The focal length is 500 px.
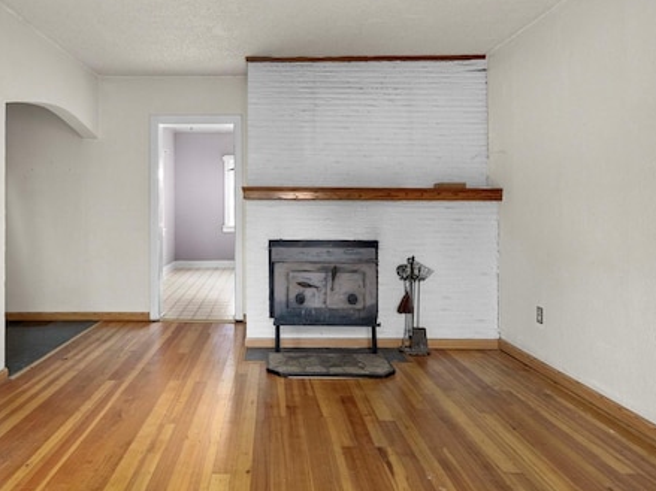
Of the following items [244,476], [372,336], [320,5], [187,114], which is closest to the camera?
[244,476]

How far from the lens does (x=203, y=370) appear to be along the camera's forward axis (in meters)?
3.55

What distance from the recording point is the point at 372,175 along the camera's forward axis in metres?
4.45

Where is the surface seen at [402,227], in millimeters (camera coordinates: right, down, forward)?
(623, -159, 4367)

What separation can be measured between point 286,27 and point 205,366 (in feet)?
8.42

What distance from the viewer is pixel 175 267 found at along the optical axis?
935cm

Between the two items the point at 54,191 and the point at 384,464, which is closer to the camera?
the point at 384,464

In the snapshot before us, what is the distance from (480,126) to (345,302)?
196cm

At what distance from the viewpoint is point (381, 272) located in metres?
4.35

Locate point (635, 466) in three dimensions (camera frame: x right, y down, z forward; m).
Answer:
(1.35, 0.98, 2.44)

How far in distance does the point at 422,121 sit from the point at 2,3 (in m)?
3.33

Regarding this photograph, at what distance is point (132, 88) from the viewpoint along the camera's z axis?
4.84m

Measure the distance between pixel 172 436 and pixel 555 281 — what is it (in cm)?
262

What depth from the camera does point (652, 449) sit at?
2.62 m

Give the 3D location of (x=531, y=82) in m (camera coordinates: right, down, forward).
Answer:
(1.46, -1.19, 3.77)

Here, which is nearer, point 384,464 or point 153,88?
point 384,464

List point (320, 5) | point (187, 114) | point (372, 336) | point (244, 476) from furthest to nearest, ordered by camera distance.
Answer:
point (187, 114) > point (372, 336) > point (320, 5) > point (244, 476)

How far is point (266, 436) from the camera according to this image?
2.54 m

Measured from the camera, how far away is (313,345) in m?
4.34

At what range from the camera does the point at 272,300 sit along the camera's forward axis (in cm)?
407

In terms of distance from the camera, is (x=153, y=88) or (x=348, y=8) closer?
(x=348, y=8)

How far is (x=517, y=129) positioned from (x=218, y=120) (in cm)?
275

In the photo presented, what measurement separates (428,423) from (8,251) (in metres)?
4.42
